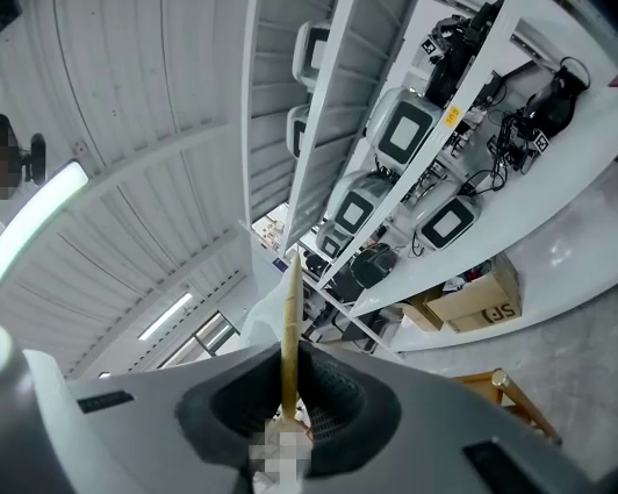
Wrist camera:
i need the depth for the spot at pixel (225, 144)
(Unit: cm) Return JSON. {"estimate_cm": 185.5}
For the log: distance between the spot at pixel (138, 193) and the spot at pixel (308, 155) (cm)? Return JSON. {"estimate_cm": 180.6}
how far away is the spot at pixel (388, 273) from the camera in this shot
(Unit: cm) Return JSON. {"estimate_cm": 127.7}
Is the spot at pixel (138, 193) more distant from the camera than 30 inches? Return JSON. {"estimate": true}
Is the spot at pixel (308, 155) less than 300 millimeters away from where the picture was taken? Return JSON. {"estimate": false}
